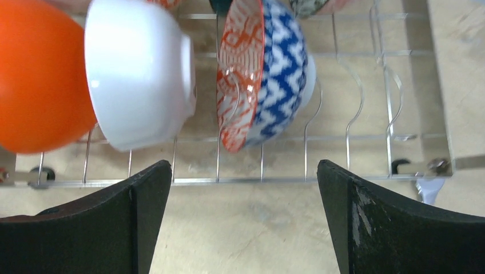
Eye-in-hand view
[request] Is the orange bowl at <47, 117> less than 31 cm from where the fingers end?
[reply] Yes.
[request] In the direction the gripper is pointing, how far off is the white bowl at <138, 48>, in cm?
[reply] 5 cm.
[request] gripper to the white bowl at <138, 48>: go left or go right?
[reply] Left.
